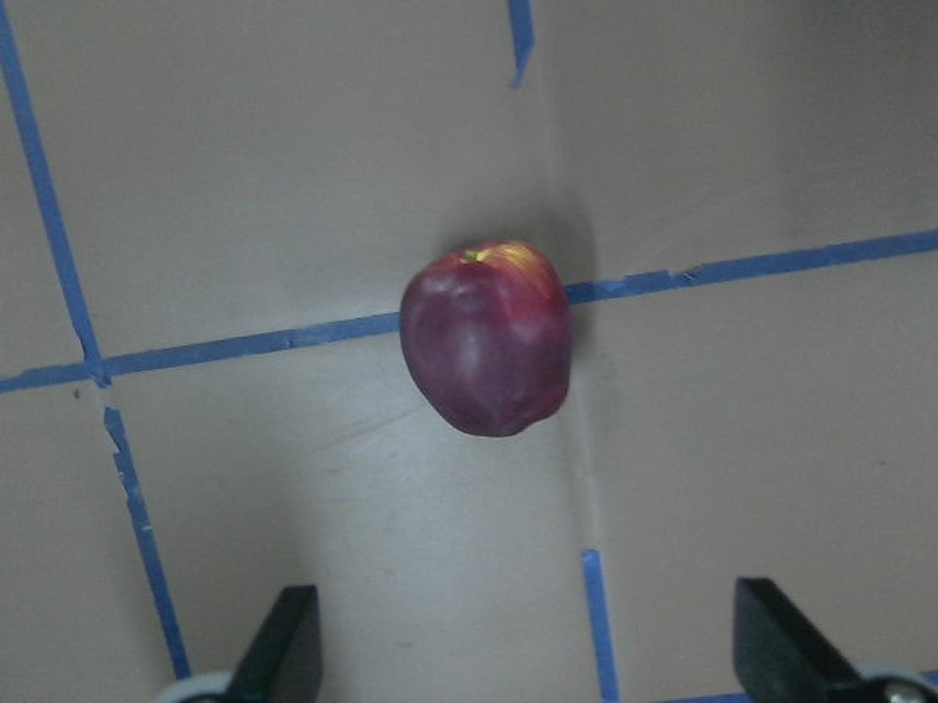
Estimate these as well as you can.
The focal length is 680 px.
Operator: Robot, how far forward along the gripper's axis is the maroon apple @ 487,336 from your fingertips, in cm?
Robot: 12.1 cm
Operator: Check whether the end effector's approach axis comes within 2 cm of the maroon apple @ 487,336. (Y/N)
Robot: N
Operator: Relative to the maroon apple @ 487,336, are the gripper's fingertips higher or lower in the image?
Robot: lower
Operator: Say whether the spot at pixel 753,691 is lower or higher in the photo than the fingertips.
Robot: lower
